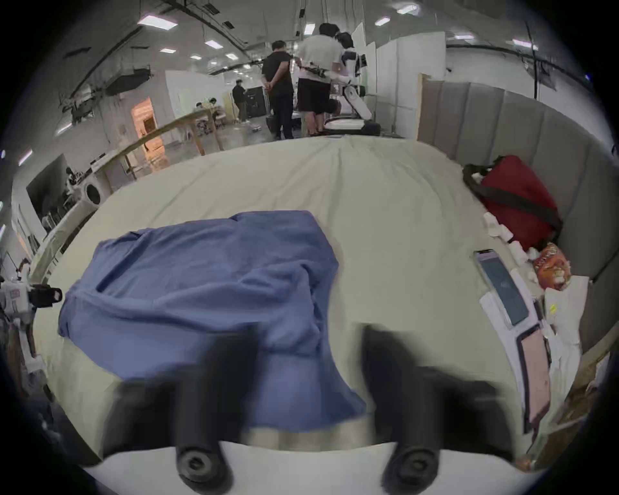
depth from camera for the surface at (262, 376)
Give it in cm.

The surface at (262, 376) is at a depth of 14.1 cm.

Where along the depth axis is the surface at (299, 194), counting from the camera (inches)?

From where the picture was taken, the surface at (299, 194) is about 14.4 in away.

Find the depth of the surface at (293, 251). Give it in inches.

The distance between the lens and the surface at (293, 251) is 9.1 in.

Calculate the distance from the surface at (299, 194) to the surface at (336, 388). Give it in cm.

The distance of the surface at (299, 194) from the surface at (336, 388) is about 33.6 cm.

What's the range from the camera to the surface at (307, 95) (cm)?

In this image, the depth of the surface at (307, 95) is roughly 172.4 cm.

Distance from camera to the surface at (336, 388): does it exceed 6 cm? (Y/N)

Y

